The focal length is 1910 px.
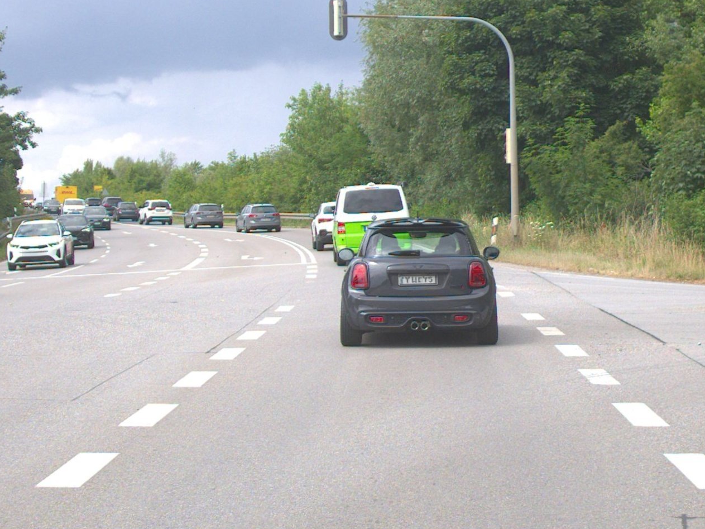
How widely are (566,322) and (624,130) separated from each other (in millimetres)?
27653

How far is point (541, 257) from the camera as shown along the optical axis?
1684 inches

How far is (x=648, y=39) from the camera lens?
5877cm

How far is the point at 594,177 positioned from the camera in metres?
47.1

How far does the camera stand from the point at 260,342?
22.2 metres

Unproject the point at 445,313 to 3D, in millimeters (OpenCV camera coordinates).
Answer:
(973, 510, 19958)

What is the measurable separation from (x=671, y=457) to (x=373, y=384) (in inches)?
207

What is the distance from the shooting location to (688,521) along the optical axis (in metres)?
9.52

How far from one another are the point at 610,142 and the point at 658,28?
10.1 m

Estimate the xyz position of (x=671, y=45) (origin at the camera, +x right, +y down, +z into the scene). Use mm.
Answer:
(9714, -6604, 57885)

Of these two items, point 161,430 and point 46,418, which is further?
point 46,418

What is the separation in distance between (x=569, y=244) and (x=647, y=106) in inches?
530

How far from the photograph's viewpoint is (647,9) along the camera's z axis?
194 ft

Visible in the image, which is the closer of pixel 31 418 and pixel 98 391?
pixel 31 418

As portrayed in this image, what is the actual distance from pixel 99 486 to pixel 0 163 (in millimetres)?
68226

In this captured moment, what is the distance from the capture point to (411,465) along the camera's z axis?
11.7 meters

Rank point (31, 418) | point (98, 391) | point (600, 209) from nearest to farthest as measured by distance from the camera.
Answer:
1. point (31, 418)
2. point (98, 391)
3. point (600, 209)

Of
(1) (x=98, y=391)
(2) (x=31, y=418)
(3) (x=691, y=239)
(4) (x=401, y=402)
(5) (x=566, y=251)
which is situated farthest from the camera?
(5) (x=566, y=251)

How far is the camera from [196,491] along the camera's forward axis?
1055 cm

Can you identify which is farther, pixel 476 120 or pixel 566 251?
pixel 476 120

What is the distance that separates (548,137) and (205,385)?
1634 inches

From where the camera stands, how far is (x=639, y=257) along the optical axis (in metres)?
43.0

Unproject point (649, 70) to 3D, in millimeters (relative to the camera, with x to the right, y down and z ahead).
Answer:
(9320, -6036, 59757)
